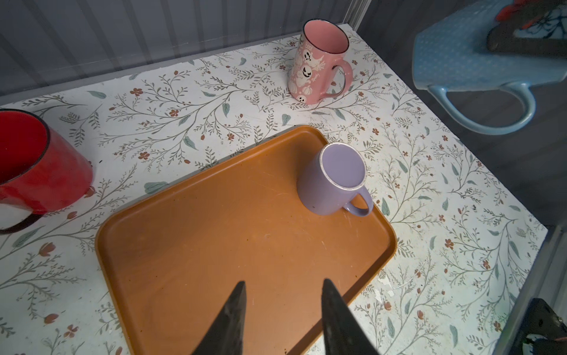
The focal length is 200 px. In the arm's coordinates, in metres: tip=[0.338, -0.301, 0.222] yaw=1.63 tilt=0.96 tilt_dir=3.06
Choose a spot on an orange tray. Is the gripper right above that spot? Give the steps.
Orange tray: pixel (229, 227)
Going straight down, the gripper lands at: (252, 291)
Error right in the image ~ -0.039 m
Error up in the image ~ 0.079 m
Image right, in the arm's axes = (cos(yaw), sin(yaw)) = (cos(1.63), sin(1.63)) = (-0.059, 0.998)
Image up, in the arm's axes = (-sin(yaw), cos(yaw)) = (-0.998, -0.059)
Move = error right * image right + error up * image up = -0.039 * (-0.059, 0.998) + 0.079 * (-0.998, -0.059) = (-0.077, -0.044) m
Goal = tip + move = (0.338, -0.301) + (-0.077, -0.044) = (0.261, -0.345) m
Distance to move = sqrt((-0.077)**2 + (-0.044)**2) = 0.089 m
Lined up (within 0.02 m)? 0.089 >= 0.02, so no
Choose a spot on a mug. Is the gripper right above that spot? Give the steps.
Mug: pixel (323, 41)
Going straight down, the gripper lands at: (252, 291)
Error right in the image ~ 0.107 m
Error up in the image ~ 0.404 m
Image right, in the arm's axes = (cos(yaw), sin(yaw)) = (cos(1.63), sin(1.63)) = (-0.059, 0.998)
Image up, in the arm's axes = (-sin(yaw), cos(yaw)) = (-0.998, -0.059)
Move = error right * image right + error up * image up = 0.107 * (-0.059, 0.998) + 0.404 * (-0.998, -0.059) = (-0.410, 0.083) m
Goal = tip + move = (0.338, -0.301) + (-0.410, 0.083) = (-0.072, -0.218) m
Distance to move = sqrt((-0.410)**2 + 0.083**2) = 0.418 m
Lined up (within 0.02 m)? 0.418 >= 0.02, so no
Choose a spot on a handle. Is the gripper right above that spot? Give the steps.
Handle: pixel (518, 89)
Going straight down, the gripper lands at: (252, 291)
Error right in the image ~ 0.204 m
Error up in the image ~ 0.141 m
Image right, in the arm's axes = (cos(yaw), sin(yaw)) = (cos(1.63), sin(1.63)) = (-0.059, 0.998)
Image up, in the arm's axes = (-sin(yaw), cos(yaw)) = (-0.998, -0.059)
Move = error right * image right + error up * image up = 0.204 * (-0.059, 0.998) + 0.141 * (-0.998, -0.059) = (-0.153, 0.195) m
Goal = tip + move = (0.338, -0.301) + (-0.153, 0.195) = (0.185, -0.106) m
Distance to move = sqrt((-0.153)**2 + 0.195**2) = 0.248 m
Lined up (within 0.02 m)? 0.248 >= 0.02, so no
